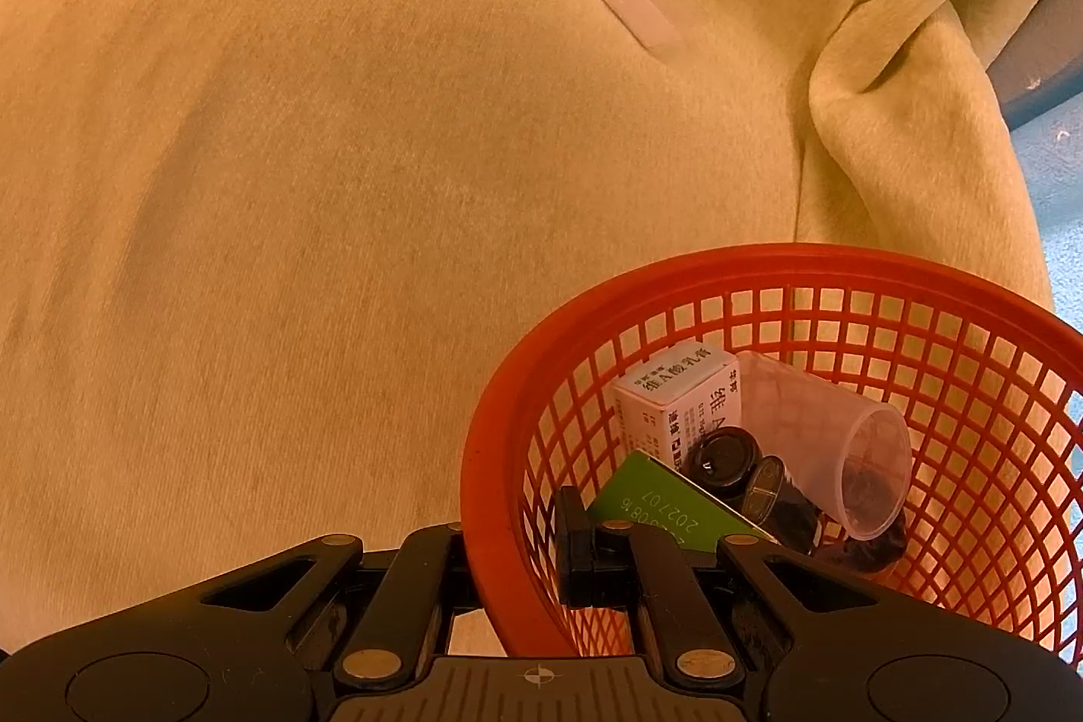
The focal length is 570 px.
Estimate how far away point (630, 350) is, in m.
0.206
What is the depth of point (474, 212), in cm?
26.5
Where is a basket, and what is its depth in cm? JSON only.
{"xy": [1027, 504], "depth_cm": 15.3}
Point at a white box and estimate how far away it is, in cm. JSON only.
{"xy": [673, 398], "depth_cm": 18.5}
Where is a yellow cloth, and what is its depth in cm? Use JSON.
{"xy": [288, 122], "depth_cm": 22.9}
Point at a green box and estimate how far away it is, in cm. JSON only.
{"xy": [643, 490], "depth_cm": 15.1}
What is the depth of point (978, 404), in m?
0.172
